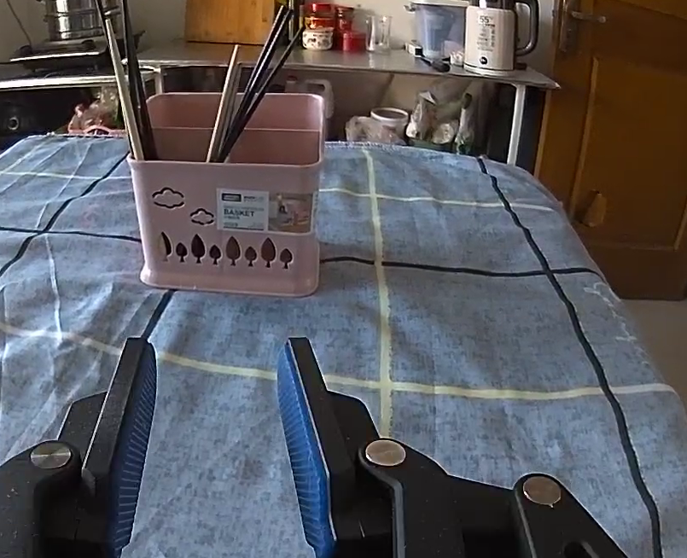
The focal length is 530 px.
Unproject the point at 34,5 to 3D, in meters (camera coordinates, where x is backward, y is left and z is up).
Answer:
(-1.536, 1.127, 1.040)

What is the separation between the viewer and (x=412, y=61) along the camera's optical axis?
55.96 inches

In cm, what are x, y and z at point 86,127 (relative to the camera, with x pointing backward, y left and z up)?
(-136.9, 74.7, 44.6)

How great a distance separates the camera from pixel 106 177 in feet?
1.950

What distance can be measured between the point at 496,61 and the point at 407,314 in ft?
3.638

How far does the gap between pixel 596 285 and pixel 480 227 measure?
5.58 inches

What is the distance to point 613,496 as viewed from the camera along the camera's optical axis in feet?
0.861

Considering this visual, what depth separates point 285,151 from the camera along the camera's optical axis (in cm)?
40.4

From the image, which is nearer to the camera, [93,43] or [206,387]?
[206,387]

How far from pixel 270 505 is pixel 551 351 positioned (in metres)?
0.235

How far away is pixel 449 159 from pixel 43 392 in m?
0.585

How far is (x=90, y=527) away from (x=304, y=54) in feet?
5.186

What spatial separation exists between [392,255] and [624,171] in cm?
140.2

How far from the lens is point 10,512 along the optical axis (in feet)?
0.194

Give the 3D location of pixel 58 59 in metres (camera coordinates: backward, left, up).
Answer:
(-1.255, 0.801, 0.635)

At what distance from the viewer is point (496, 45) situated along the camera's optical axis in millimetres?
1248

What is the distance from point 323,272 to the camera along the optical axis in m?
0.450

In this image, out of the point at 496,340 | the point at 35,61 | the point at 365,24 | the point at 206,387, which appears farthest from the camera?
the point at 365,24

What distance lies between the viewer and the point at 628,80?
1368 millimetres

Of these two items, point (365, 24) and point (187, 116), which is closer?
point (187, 116)

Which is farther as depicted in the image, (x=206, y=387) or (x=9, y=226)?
(x=9, y=226)

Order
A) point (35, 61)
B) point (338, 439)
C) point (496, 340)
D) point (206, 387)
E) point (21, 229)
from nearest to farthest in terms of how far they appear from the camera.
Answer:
1. point (338, 439)
2. point (206, 387)
3. point (496, 340)
4. point (21, 229)
5. point (35, 61)

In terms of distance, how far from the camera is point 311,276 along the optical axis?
0.427 m
